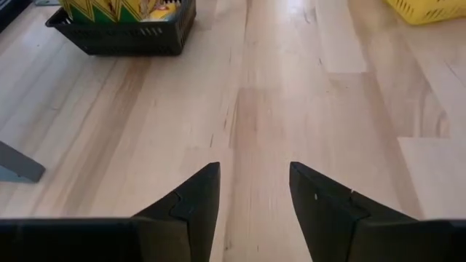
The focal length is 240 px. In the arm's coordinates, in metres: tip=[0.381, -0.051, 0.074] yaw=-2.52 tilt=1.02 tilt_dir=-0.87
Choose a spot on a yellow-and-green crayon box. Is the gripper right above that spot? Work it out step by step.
Yellow-and-green crayon box: pixel (88, 11)
Where the gripper would land: (264, 225)
Error right in the picture ≈ -0.173 m
Error up in the picture ≈ 0.212 m
Picture right, in the arm's axes = (cos(yaw), sin(yaw)) = (cos(-2.52), sin(-2.52)) = (-0.813, -0.582)
Picture up, in the arm's axes = (-sin(yaw), cos(yaw)) = (0.582, -0.813)
Move = error right × picture right + error up × picture up = -0.173 × (-0.813, -0.582) + 0.212 × (0.582, -0.813) = (0.264, -0.072) m
Target = tip + move = (0.381, -0.051) + (0.264, -0.072) = (0.645, -0.123) m
Length of the move = √(0.264² + (-0.072)²) = 0.274 m
Lined up (within 0.02 m)? 0.274 ≥ 0.02, so no
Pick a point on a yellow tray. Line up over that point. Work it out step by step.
Yellow tray: pixel (421, 12)
Where the gripper would land: (264, 225)
Error right in the picture ≈ 0.191 m
Error up in the picture ≈ 0.210 m
Picture right, in the arm's axes = (cos(yaw), sin(yaw)) = (cos(-2.52), sin(-2.52)) = (-0.813, -0.582)
Picture up, in the arm's axes = (-sin(yaw), cos(yaw)) = (0.582, -0.813)
Move = error right × picture right + error up × picture up = 0.191 × (-0.813, -0.582) + 0.210 × (0.582, -0.813) = (-0.033, -0.282) m
Target = tip + move = (0.381, -0.051) + (-0.033, -0.282) = (0.348, -0.333) m
Length of the move = √((-0.033)² + (-0.282)²) = 0.284 m
Lined up before the move (within 0.02 m)? 0.284 ≥ 0.02, so no
